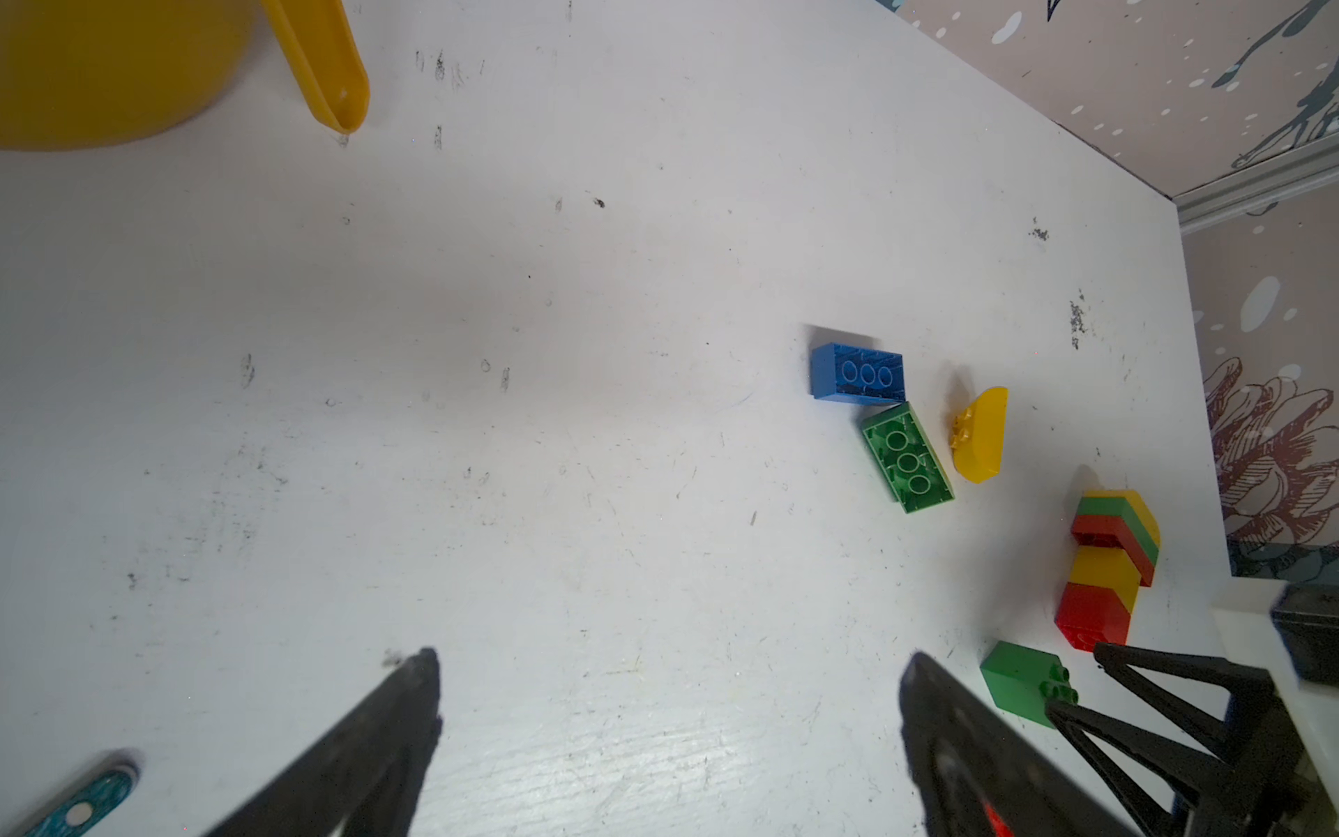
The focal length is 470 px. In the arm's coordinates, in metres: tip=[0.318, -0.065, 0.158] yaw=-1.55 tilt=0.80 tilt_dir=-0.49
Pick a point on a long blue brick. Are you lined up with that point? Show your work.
Long blue brick: at (858, 370)
Going straight down, the gripper lands at: (531, 584)
Offset right in the image ≈ 0.196 m
Offset up in the image ≈ 0.115 m
Image right, in the arm's axes = (cos(yaw), sin(yaw)) = (cos(-1.55), sin(-1.55)) = (0.021, -1.000)
Image up, in the arm's axes = (-sin(yaw), cos(yaw)) = (1.000, 0.021)
Move = offset right × image right + offset up × image up = 0.196 × (0.021, -1.000) + 0.115 × (1.000, 0.021) = (0.119, -0.194) m
Target = tip + move = (0.318, -0.065) + (0.119, -0.194) = (0.437, -0.259) m
Length of the move = √(0.119² + (-0.194)²) = 0.228 m
Lined up (within 0.02 m)? 0.228 ≥ 0.02, so no
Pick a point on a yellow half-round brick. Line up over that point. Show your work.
Yellow half-round brick: at (980, 436)
Going straight down, the gripper lands at: (531, 584)
Offset right in the image ≈ 0.307 m
Offset up in the image ≈ 0.081 m
Image right, in the arm's axes = (cos(yaw), sin(yaw)) = (cos(-1.55), sin(-1.55)) = (0.021, -1.000)
Image up, in the arm's axes = (-sin(yaw), cos(yaw)) = (1.000, 0.021)
Move = offset right × image right + offset up × image up = 0.307 × (0.021, -1.000) + 0.081 × (1.000, 0.021) = (0.087, -0.305) m
Target = tip + move = (0.318, -0.065) + (0.087, -0.305) = (0.405, -0.370) m
Length of the move = √(0.087² + (-0.305)²) = 0.317 m
Lined up already (within 0.02 m)? 0.317 ≥ 0.02, so no
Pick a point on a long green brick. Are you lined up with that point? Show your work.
Long green brick: at (907, 457)
Going straight down, the gripper lands at: (531, 584)
Offset right in the image ≈ 0.240 m
Offset up in the image ≈ 0.064 m
Image right, in the arm's axes = (cos(yaw), sin(yaw)) = (cos(-1.55), sin(-1.55)) = (0.021, -1.000)
Image up, in the arm's axes = (-sin(yaw), cos(yaw)) = (1.000, 0.021)
Move = offset right × image right + offset up × image up = 0.240 × (0.021, -1.000) + 0.064 × (1.000, 0.021) = (0.069, -0.239) m
Target = tip + move = (0.318, -0.065) + (0.069, -0.239) = (0.387, -0.304) m
Length of the move = √(0.069² + (-0.239)²) = 0.249 m
Lined up (within 0.02 m)? 0.249 ≥ 0.02, so no
